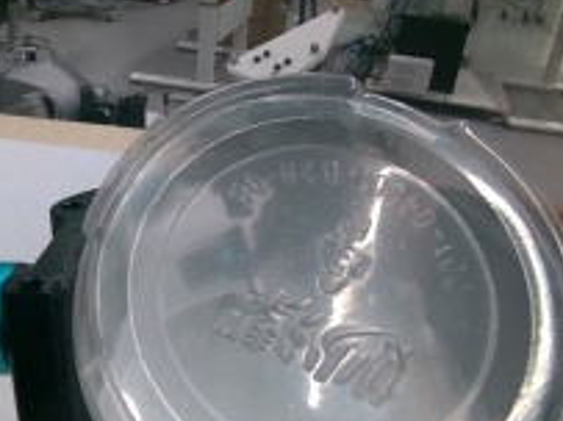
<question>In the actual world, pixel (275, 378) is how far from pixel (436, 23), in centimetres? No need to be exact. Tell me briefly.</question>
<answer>I'd say 283 centimetres.</answer>
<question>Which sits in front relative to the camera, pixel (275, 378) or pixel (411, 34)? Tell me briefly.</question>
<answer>Pixel (275, 378) is nearer the lens.</answer>
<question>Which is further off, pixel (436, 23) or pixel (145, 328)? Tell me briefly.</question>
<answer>That would be pixel (436, 23).</answer>
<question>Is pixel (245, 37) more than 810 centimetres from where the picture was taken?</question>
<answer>No</answer>
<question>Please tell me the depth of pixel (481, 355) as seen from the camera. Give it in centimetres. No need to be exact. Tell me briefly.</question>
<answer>It's about 9 centimetres away.</answer>
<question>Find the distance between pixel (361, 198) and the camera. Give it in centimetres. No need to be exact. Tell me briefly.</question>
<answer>I'd estimate 9 centimetres.</answer>
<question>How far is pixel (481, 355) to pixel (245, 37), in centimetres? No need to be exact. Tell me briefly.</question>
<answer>About 350 centimetres.</answer>
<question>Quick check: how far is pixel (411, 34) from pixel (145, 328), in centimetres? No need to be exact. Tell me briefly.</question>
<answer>approx 283 centimetres</answer>
